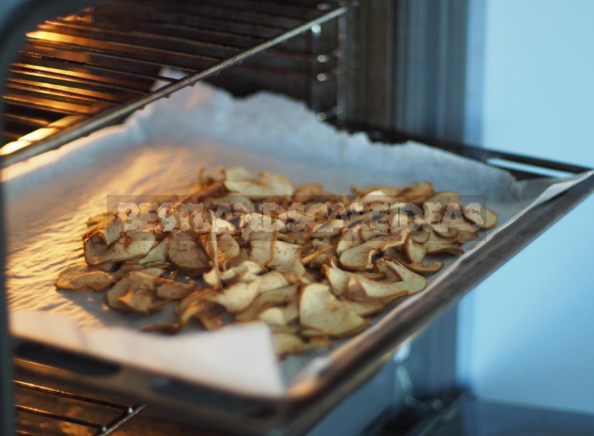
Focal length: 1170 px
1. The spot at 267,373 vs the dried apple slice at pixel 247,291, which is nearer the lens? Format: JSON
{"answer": "spot at 267,373"}
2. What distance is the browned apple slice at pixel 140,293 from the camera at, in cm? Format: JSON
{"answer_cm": 83.7}
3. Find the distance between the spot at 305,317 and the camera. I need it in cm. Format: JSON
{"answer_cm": 79.8}
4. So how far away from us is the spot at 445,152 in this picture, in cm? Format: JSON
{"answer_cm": 108.2}
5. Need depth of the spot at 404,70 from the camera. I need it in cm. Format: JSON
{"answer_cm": 118.4}
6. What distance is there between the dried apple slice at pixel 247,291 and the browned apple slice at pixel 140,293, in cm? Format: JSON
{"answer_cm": 7.9}
